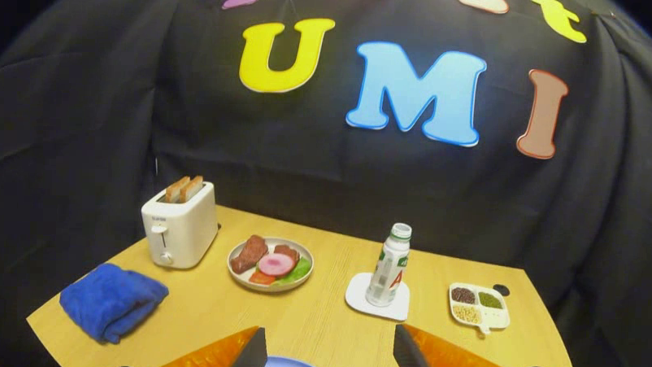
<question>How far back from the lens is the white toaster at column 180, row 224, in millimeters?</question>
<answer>~500 millimeters</answer>
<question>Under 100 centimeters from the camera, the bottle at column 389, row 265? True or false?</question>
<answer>true</answer>
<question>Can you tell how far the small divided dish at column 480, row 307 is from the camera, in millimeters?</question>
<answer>~477 millimeters</answer>
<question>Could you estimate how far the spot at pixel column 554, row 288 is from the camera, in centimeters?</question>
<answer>~58.7 centimeters</answer>
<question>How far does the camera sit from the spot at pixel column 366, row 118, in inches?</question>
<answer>~27.3 inches</answer>
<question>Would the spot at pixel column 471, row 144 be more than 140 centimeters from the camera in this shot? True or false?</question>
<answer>false</answer>
